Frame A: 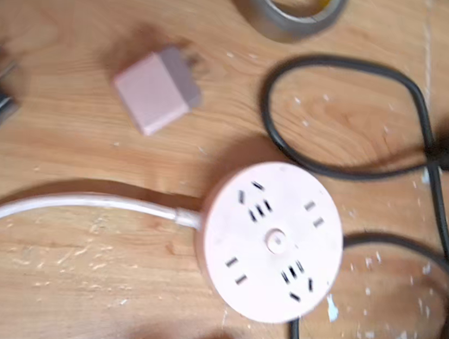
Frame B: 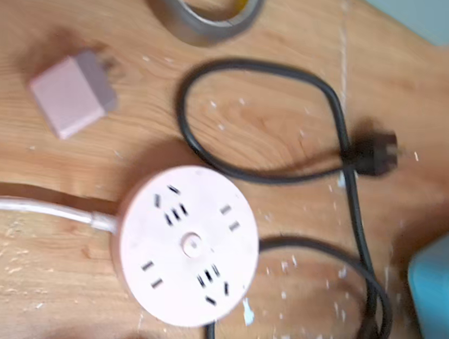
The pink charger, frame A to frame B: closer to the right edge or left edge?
left edge
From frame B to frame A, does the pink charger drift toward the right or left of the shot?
right
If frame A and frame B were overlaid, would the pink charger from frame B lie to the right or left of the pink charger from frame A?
left
